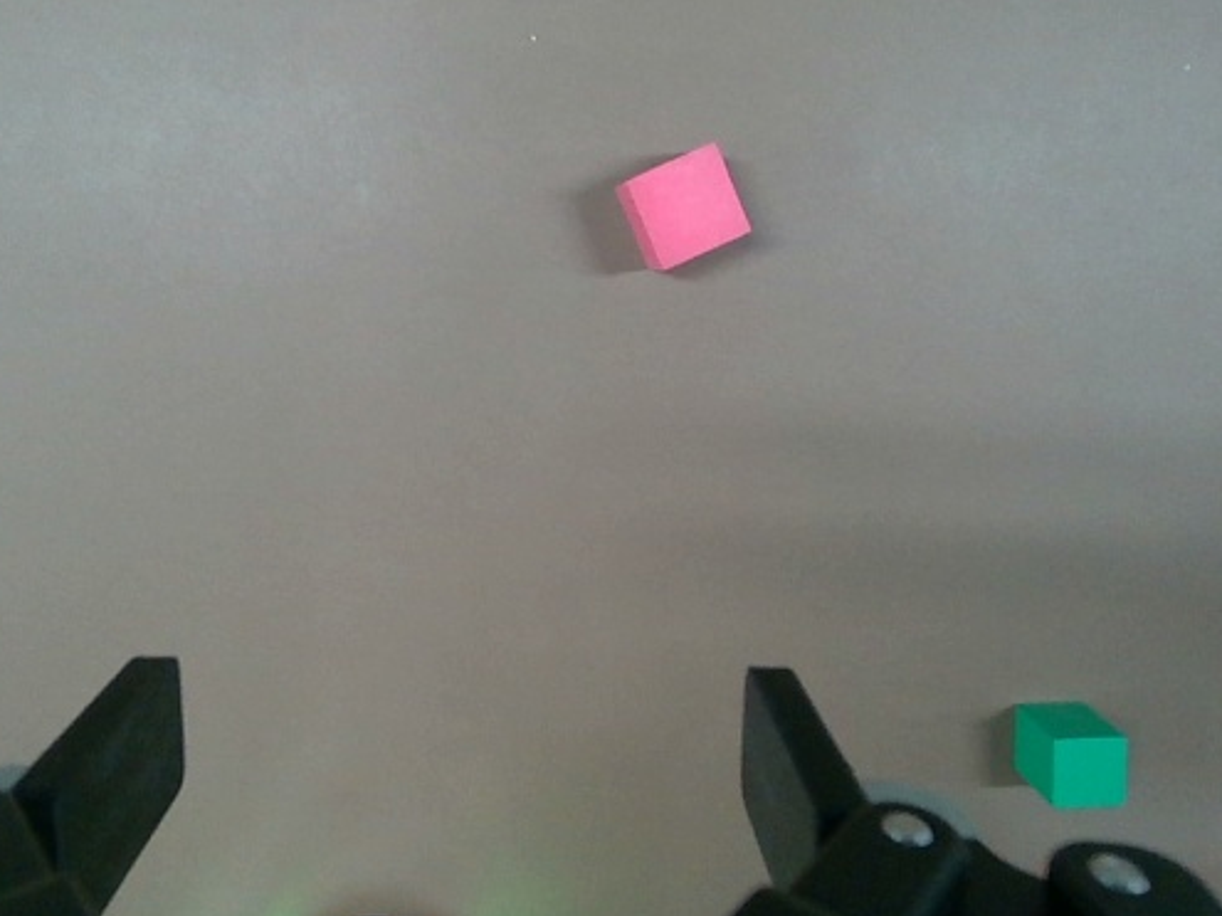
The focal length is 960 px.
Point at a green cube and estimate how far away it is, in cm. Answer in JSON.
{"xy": [1072, 756], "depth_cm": 62.8}
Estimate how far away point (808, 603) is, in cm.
66.9
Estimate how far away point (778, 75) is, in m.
0.630
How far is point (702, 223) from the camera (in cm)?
58.1
